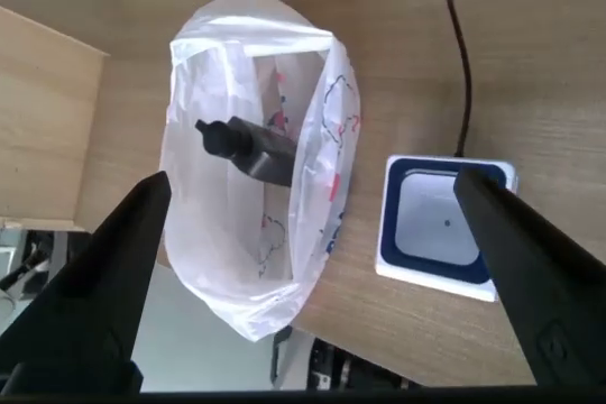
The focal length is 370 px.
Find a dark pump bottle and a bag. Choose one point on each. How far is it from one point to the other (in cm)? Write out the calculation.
Dark pump bottle: at (241, 141), depth ≈ 33.7 cm
Bag: at (268, 258), depth ≈ 41.2 cm
Gap across the image ≈ 12.1 cm
Depth gap = 41.2 - 33.7 = 7.5 cm
Distance = √(gap across the image² + depth gap²) = √(12.1² + 7.5²) = 14.2 cm
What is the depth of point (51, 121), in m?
0.62
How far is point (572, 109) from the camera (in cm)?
28.8
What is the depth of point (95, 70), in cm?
65.6
